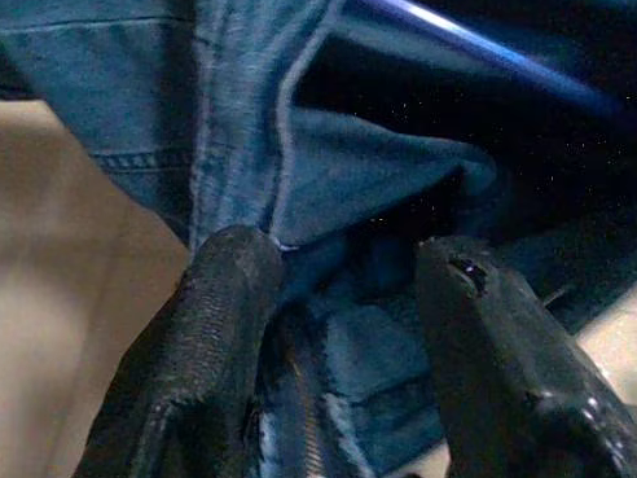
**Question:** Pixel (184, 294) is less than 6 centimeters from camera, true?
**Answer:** No

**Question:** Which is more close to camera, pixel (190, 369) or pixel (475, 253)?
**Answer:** Looks like pixel (190, 369).

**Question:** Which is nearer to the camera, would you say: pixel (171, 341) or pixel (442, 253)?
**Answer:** The closer one is pixel (171, 341).

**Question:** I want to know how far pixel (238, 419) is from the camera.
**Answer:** Somewhere near 7.1 centimeters.

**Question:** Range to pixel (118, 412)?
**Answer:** 6.1 centimeters, roughly.

